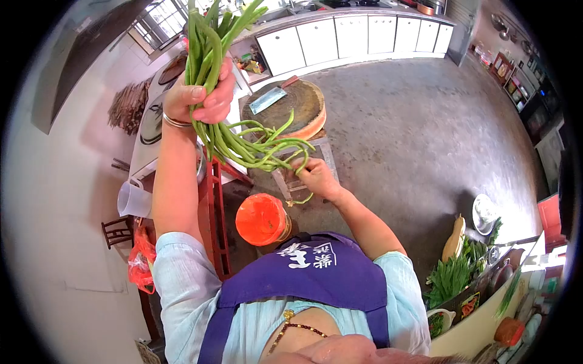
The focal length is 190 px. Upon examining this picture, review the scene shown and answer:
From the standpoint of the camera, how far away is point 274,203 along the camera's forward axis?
112.8cm

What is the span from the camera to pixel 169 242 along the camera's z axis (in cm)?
24.7

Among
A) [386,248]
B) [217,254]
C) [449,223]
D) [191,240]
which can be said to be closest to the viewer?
[191,240]

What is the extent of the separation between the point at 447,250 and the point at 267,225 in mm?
1394

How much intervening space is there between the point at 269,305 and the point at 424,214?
1.459m

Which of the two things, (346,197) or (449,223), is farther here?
(449,223)

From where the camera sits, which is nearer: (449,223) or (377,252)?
(377,252)

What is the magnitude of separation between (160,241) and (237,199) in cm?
150.8

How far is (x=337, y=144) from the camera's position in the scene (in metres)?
1.522

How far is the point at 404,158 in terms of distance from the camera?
1336 millimetres

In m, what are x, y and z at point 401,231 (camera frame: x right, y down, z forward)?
(0.841, 0.286, 1.186)

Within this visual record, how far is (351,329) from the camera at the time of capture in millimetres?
171

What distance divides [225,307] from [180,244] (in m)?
0.120

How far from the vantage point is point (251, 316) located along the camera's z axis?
7.74 inches

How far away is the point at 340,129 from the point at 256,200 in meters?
1.002

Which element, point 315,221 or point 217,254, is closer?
point 217,254

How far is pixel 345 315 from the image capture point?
188 mm

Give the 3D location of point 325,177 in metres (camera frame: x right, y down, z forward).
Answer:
(0.078, -0.032, 0.384)

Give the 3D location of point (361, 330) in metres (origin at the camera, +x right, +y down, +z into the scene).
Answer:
(0.088, 0.166, 0.166)

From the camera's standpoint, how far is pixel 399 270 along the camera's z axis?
0.891 ft

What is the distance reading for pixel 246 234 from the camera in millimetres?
1169

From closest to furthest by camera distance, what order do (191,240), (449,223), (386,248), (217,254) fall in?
(191,240) → (386,248) → (217,254) → (449,223)

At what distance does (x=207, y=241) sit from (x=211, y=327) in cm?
69.2
